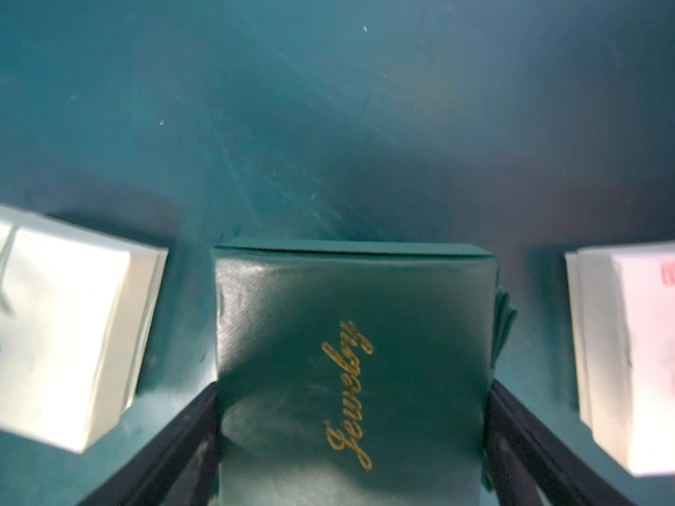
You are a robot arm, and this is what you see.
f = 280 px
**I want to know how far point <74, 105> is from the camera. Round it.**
approx. 17 centimeters

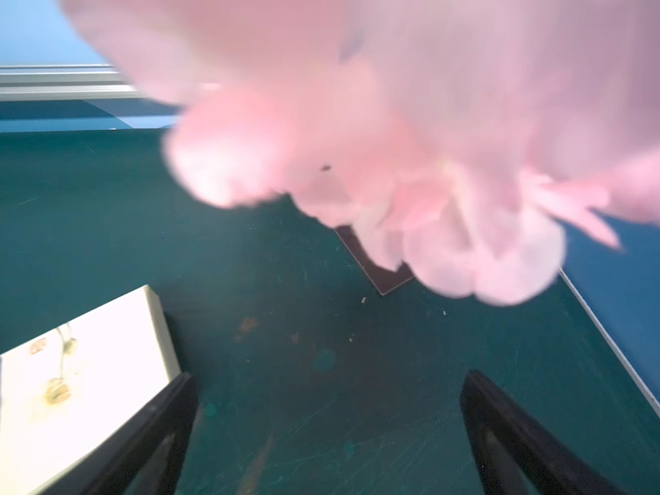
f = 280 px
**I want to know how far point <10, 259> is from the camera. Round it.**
approx. 26 centimeters

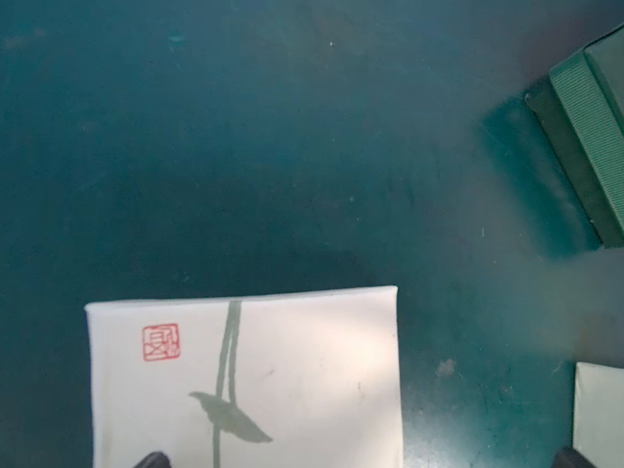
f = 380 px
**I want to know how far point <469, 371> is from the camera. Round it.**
approx. 15 centimeters

